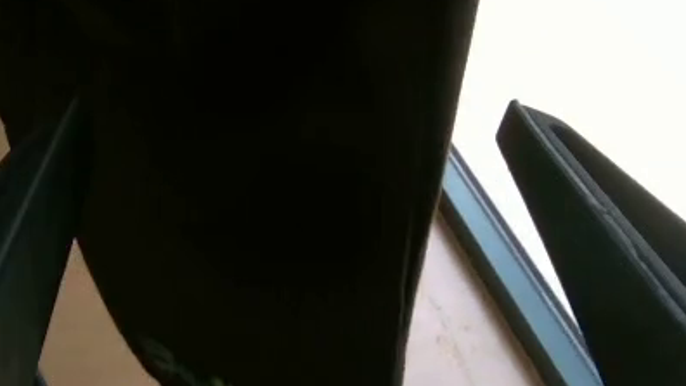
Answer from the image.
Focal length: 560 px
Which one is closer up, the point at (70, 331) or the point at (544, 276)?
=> the point at (70, 331)
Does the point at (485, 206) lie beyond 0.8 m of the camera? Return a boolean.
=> true
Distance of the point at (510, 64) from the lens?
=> 1.3 m
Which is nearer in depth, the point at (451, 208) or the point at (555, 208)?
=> the point at (555, 208)
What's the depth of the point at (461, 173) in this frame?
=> 1.4 m
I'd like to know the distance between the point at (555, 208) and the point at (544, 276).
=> 1.2 m
